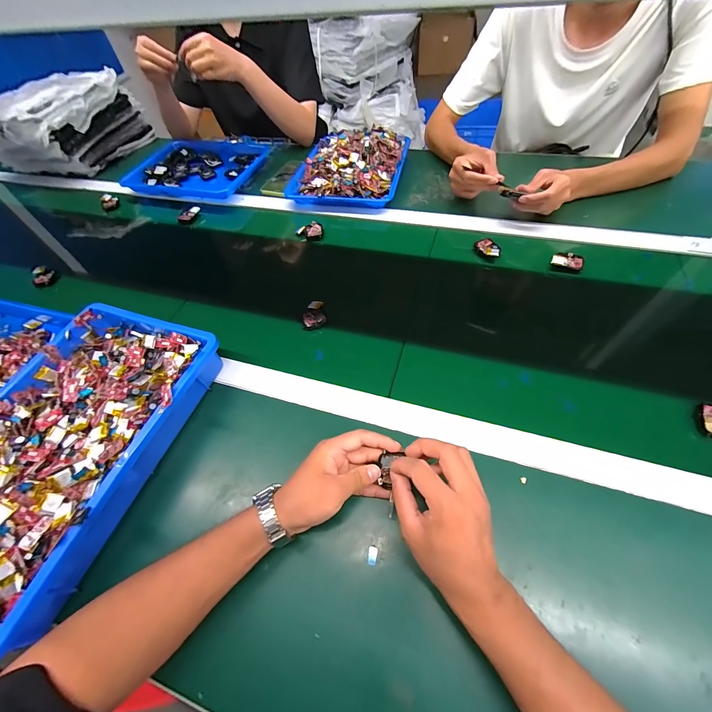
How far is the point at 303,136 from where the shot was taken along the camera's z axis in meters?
0.84

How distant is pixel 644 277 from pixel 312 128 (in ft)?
2.75

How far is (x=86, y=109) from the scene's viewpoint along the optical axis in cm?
78.4

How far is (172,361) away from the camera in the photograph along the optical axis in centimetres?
42.3

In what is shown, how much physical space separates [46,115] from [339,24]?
3.160 ft

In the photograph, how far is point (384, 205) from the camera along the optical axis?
657 mm

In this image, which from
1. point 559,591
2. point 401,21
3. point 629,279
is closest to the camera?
point 559,591

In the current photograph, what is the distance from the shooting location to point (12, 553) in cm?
31.0

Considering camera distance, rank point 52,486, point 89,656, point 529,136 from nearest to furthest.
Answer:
point 89,656 → point 52,486 → point 529,136

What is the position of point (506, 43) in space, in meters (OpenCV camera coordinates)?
(0.312, -0.646, 0.643)

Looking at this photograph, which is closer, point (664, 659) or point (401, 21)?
point (664, 659)

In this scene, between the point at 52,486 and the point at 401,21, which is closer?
the point at 52,486

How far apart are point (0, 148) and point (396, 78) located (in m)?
1.30

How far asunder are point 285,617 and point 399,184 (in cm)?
77.1

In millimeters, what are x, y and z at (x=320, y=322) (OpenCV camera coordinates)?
(-57, -54, 496)

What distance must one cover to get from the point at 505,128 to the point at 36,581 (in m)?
1.14

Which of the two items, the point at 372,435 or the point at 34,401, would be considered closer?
the point at 372,435

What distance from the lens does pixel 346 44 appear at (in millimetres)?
1090

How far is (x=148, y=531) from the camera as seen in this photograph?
355 mm

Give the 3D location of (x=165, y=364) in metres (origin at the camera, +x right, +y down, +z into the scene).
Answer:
(-0.258, 0.012, 0.422)

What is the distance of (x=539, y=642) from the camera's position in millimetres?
235

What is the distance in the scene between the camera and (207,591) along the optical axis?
0.28 metres

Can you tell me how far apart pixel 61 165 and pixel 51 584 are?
1059 millimetres
